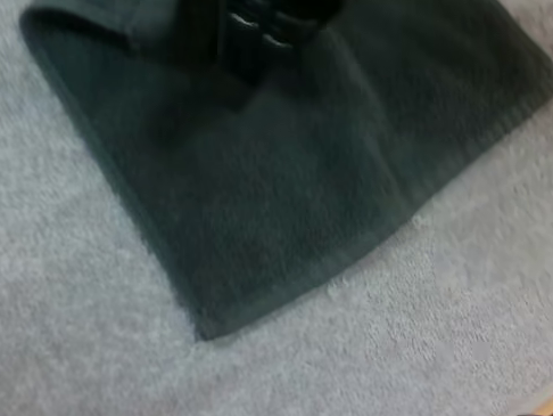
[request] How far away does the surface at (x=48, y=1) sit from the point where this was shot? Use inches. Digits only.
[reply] 12.0
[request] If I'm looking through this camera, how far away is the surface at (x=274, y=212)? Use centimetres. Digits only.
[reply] 30.9
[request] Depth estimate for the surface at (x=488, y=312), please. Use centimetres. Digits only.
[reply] 32.8
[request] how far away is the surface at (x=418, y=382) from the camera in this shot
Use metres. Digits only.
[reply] 0.305
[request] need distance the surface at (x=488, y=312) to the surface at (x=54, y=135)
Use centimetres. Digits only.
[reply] 21.3
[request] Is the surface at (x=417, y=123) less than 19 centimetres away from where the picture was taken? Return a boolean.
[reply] False
